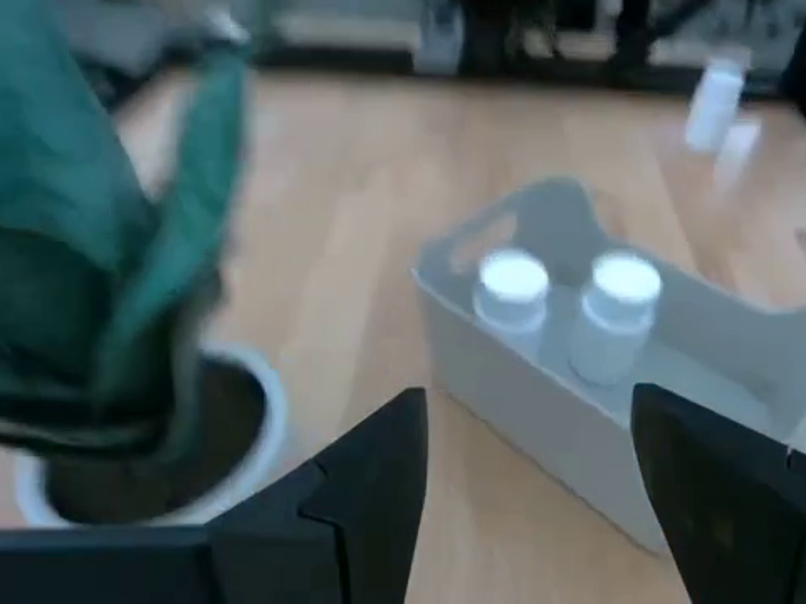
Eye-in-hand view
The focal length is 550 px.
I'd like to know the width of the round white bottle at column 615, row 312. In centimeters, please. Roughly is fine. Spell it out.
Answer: Four centimetres.
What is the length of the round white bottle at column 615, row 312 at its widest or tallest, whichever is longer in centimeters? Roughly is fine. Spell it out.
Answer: Eight centimetres.
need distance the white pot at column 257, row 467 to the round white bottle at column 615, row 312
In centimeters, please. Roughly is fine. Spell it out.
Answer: Nineteen centimetres.
